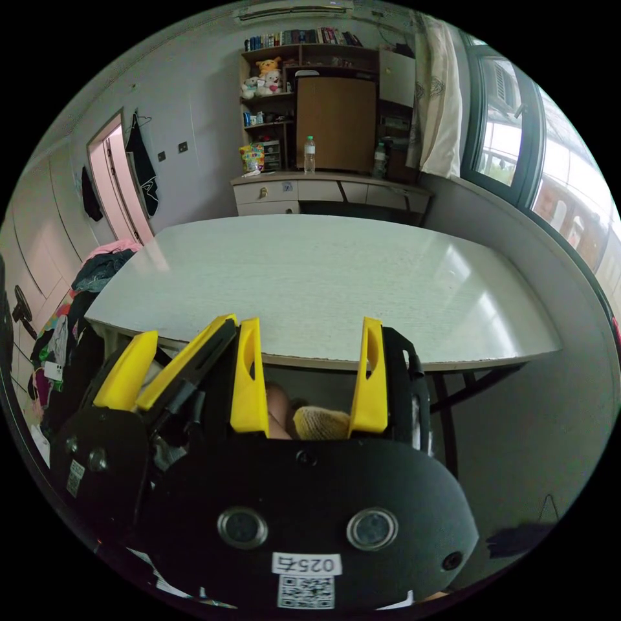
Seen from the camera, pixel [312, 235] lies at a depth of 42.0 cm.
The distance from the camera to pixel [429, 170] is 72.8 cm.
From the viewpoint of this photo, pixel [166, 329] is 24.8 cm away.
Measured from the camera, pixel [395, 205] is 109.1 cm away.
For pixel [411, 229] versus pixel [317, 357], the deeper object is pixel [411, 229].
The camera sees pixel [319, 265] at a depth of 34.3 cm.
